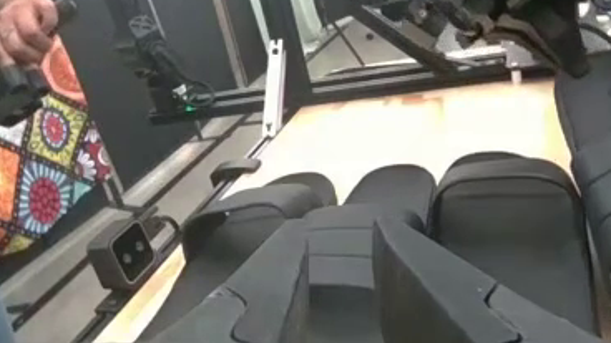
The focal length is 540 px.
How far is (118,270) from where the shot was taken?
0.45 meters

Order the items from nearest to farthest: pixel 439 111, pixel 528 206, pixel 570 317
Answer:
pixel 570 317 < pixel 528 206 < pixel 439 111

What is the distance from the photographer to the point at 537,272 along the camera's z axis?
1.076ft

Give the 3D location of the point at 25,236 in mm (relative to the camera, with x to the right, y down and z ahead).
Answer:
(-1166, 269, 2221)

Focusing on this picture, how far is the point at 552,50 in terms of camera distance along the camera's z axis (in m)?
0.41

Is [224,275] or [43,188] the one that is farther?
[43,188]

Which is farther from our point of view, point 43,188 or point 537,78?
point 43,188

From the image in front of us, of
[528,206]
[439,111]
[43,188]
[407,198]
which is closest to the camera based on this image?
[528,206]

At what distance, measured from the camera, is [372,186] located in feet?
1.49

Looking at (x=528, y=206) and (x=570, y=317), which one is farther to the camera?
(x=528, y=206)

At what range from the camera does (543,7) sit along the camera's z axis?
0.40 meters

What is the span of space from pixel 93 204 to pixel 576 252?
2.54m

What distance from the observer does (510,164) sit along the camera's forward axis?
0.40 m

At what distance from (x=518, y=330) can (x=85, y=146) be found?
2704 millimetres

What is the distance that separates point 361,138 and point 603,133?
0.31 metres

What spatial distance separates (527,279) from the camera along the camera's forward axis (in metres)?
0.33

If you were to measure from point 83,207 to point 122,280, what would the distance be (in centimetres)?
225.8

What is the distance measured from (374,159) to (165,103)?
51.2 centimetres

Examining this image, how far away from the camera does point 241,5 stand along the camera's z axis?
3540 mm

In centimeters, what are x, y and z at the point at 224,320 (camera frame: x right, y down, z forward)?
(-1.0, 1.8, 6.5)

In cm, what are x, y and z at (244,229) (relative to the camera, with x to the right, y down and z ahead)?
(-4.5, 4.3, 40.2)

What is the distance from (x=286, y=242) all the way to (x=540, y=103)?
0.59 m

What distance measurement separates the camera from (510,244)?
35.4 cm
